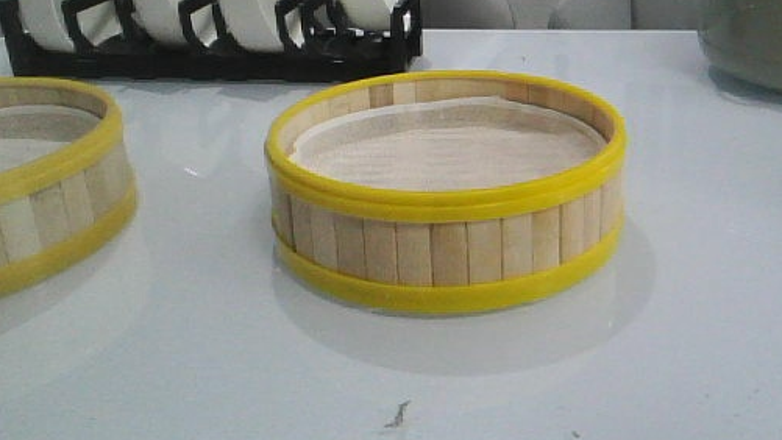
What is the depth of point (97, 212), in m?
0.462
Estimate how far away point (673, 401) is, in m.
0.345
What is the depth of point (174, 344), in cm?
38.6
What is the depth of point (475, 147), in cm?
54.1
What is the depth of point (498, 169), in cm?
50.3
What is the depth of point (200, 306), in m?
0.417
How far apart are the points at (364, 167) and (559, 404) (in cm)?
22.5
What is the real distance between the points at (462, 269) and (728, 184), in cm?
24.9
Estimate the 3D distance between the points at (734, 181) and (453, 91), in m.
0.217
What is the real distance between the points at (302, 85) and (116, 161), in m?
0.291
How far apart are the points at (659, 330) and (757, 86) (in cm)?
38.7
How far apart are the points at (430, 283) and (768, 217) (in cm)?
24.2
